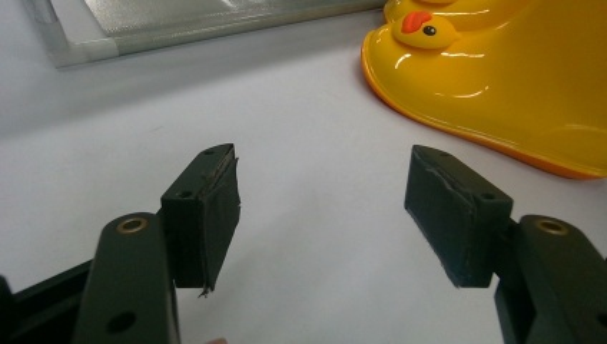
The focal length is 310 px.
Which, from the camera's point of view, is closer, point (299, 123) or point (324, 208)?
point (324, 208)

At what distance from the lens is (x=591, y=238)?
0.205 metres

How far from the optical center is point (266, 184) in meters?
0.169

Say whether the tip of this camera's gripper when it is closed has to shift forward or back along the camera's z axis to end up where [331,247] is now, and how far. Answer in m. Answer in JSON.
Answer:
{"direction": "forward", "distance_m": 0.049}

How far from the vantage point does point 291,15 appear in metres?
0.266

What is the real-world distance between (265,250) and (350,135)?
9.9 cm

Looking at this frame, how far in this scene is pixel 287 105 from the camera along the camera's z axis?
210 mm

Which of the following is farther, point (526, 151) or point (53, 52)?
point (526, 151)

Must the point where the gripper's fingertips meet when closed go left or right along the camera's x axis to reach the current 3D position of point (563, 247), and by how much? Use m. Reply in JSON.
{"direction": "right", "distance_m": 0.050}

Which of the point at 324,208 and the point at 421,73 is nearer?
the point at 324,208

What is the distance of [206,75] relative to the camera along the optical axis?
209 mm

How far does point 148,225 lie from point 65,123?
0.437ft

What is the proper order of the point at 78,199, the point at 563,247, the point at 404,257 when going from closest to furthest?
the point at 563,247 < the point at 78,199 < the point at 404,257

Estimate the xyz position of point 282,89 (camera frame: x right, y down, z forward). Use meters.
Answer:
(-0.015, -0.058, 0.218)

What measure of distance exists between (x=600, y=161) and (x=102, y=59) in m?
0.331

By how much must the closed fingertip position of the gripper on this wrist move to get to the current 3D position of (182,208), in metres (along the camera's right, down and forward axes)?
(-0.033, 0.013, -0.036)

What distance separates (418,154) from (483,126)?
5.95 inches

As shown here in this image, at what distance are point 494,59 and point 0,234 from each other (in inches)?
11.56

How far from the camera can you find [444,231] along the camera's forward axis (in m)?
0.088

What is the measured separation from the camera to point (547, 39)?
20.2 cm

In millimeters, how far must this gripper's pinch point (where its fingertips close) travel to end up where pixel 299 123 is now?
99

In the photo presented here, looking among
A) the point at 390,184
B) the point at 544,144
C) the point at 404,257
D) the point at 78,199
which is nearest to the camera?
the point at 78,199

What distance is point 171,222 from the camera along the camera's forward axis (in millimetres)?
73

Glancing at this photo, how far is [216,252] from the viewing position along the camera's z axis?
82mm

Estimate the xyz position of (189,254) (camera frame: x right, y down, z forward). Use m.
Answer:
(-0.028, 0.020, 0.075)

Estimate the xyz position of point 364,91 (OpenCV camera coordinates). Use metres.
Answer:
(0.047, -0.063, 0.240)

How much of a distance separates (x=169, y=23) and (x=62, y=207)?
0.156m
